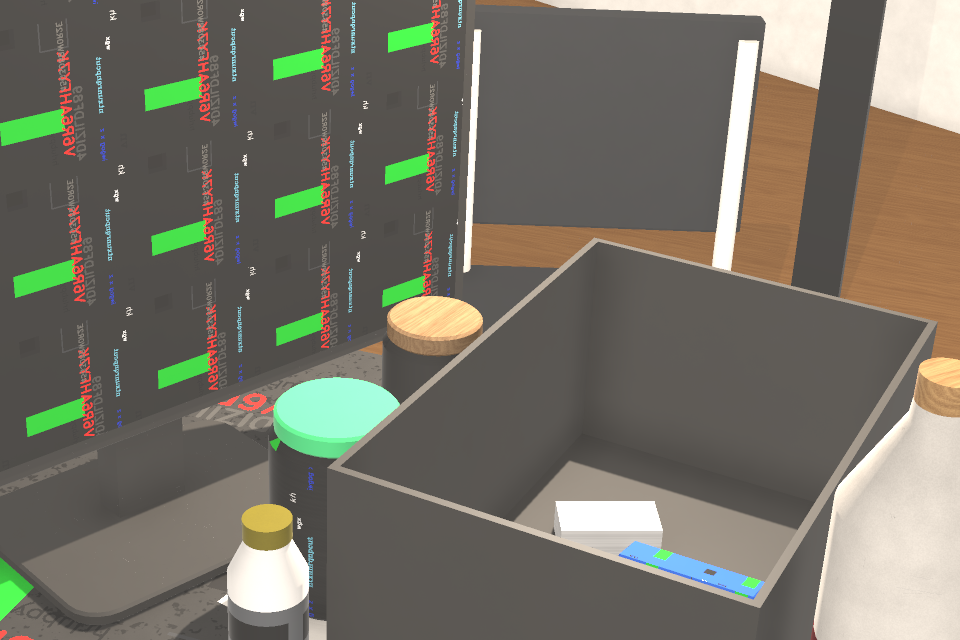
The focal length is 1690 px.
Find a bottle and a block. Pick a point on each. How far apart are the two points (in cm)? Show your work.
Bottle: pixel (268, 579), depth ≈ 99.6 cm
Block: pixel (608, 524), depth ≈ 119.0 cm
Gap across the image ≈ 21.5 cm
Depth gap = 119.0 - 99.6 = 19.4 cm
Straight-line distance = √(gap across the image² + depth gap²) = √(21.5² + 19.4²) = 29.0 cm
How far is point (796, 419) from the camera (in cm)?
124.8
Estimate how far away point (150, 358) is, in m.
1.149
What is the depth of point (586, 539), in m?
1.185
